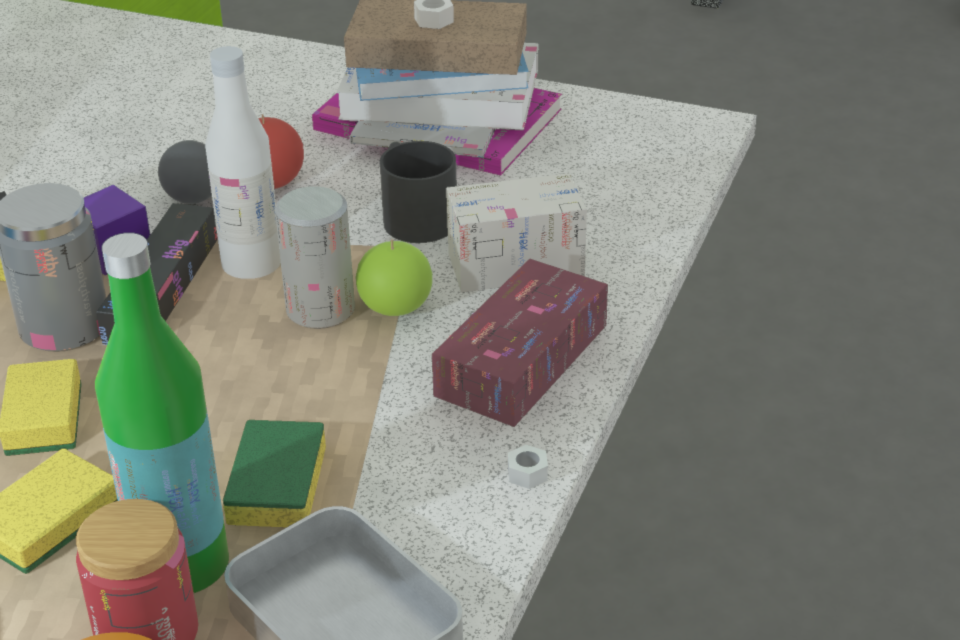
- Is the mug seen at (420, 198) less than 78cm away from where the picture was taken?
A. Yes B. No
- B.
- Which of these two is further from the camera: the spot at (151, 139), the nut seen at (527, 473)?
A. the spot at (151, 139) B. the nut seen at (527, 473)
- A.
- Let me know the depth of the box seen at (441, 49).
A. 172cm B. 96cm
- A.
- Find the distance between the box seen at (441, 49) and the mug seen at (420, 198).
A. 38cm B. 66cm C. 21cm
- C.
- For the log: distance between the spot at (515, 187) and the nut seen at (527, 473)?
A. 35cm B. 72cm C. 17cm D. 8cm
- A.
